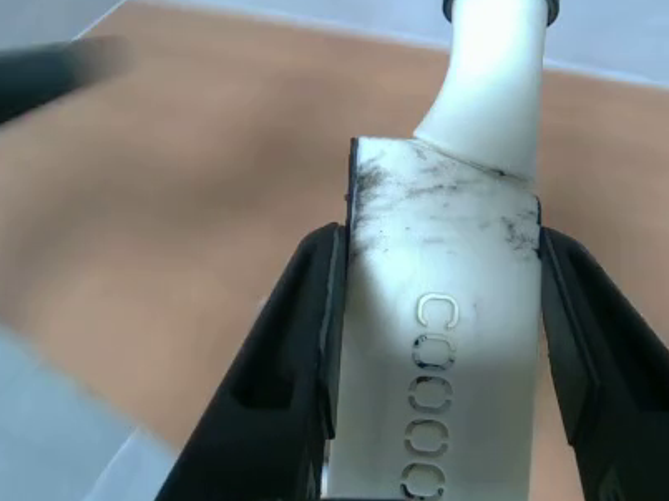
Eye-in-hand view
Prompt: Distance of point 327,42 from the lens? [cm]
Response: 87.2 centimeters, roughly.

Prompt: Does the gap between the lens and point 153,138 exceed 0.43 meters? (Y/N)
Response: Y.

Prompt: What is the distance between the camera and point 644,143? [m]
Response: Around 0.580 meters.

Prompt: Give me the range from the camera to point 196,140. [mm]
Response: Somewhere near 827 millimeters.

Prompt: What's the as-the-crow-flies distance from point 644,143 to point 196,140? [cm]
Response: Best guess: 60.3 centimeters.

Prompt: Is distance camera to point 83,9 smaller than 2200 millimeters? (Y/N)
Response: Y.

